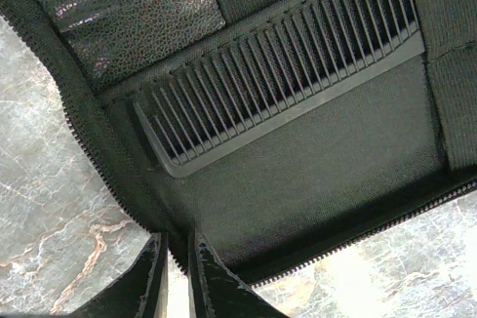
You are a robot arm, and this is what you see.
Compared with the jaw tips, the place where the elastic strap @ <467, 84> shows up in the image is higher.
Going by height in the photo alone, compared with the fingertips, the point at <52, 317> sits lower.
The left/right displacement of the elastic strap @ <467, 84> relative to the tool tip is 9cm to the right.
